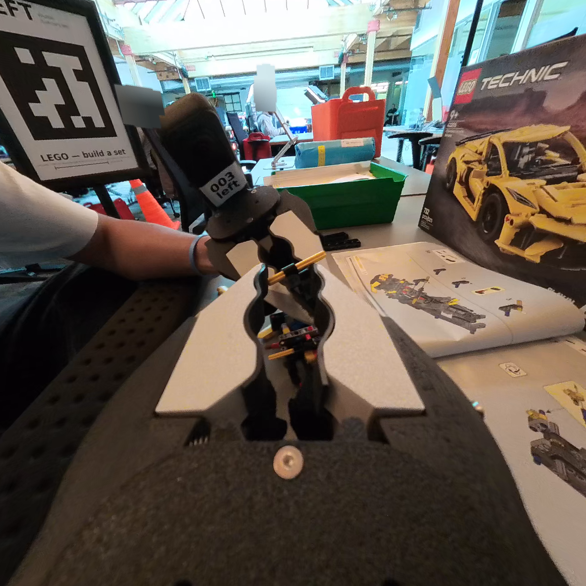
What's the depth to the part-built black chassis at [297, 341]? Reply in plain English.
10.1 in or so.

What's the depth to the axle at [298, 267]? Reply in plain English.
5.5 in or so.

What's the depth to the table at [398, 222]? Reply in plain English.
22.5 in or so.

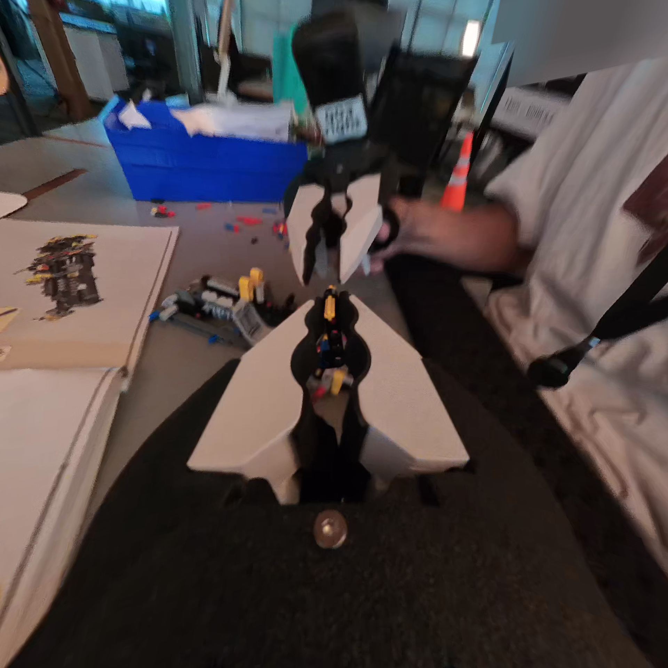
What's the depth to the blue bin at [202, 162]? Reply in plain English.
17.0 in or so.

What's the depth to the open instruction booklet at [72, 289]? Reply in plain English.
10.9 in or so.

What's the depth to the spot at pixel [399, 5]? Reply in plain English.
192.9 in or so.

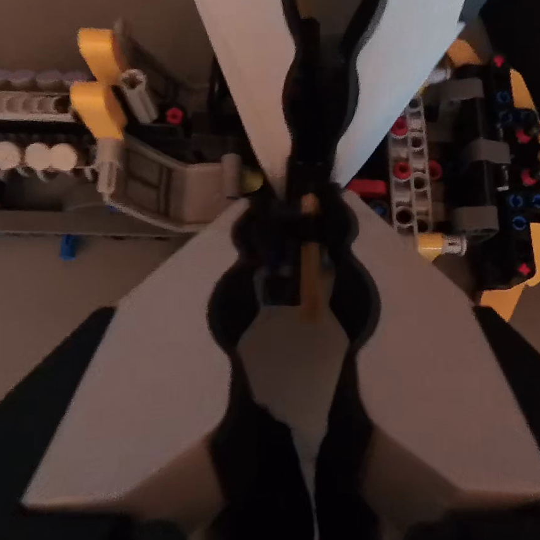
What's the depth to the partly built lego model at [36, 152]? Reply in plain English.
5.9 in or so.

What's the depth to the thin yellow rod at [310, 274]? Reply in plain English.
5.7 in or so.

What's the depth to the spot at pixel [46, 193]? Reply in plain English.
7.2 in or so.

